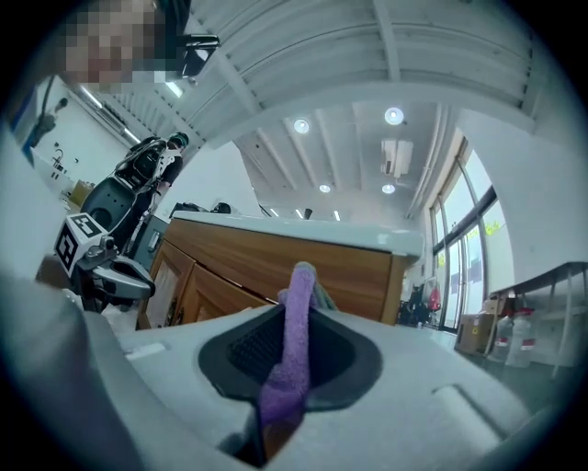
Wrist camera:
(1) Guess how far the cloth at (292, 350) is from the lens. Reply in plain English.
Solution: It's roughly 63 millimeters from the lens.
(2) Guess how far point (353, 218) is from the lens. Reply in plain English.
Solution: It's roughly 6893 millimeters from the lens.
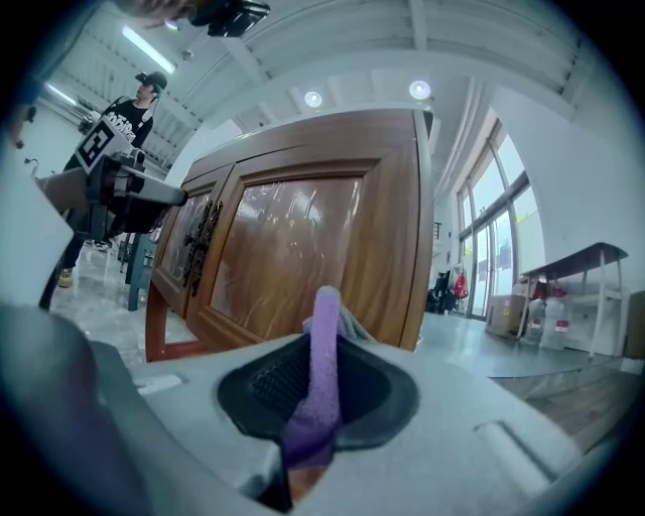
(3) Guess how far the sink cabinet at (293, 252) is from the lens. Reply in plain English.
Solution: It's roughly 147 millimeters from the lens.
(4) Guess how far the purple cloth at (324, 343) is from the lens. Reply in plain English.
Solution: It's roughly 68 millimeters from the lens.
